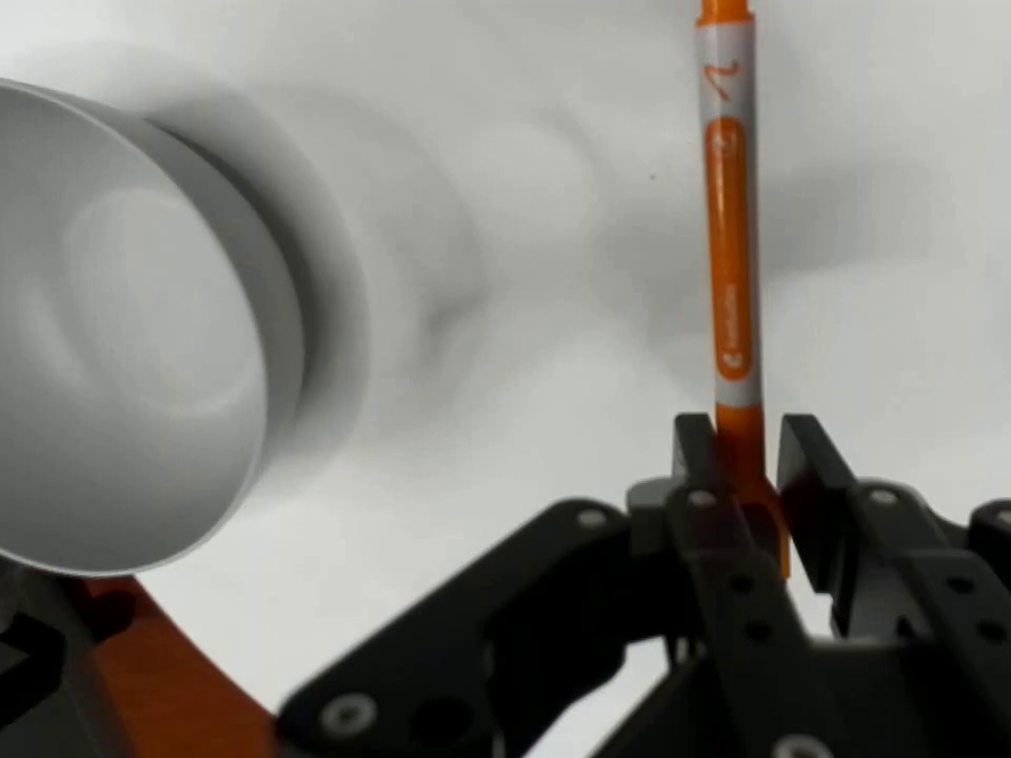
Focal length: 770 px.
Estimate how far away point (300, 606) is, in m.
0.356
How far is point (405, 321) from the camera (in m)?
0.298
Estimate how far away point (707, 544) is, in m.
0.112
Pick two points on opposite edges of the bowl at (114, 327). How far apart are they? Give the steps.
Real size ≈ 15.8 cm
Opposite edges: (113, 110), (113, 574)
Apparent size = 574 - 110 = 464 px
